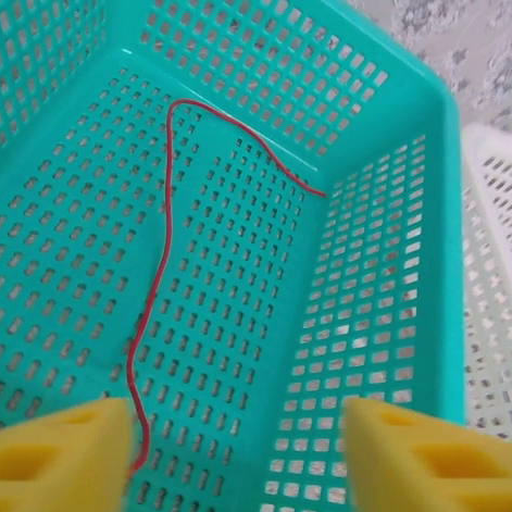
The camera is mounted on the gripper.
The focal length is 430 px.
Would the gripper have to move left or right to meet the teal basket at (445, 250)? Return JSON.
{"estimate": "right"}
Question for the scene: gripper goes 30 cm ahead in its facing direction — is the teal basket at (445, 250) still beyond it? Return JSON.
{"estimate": false}
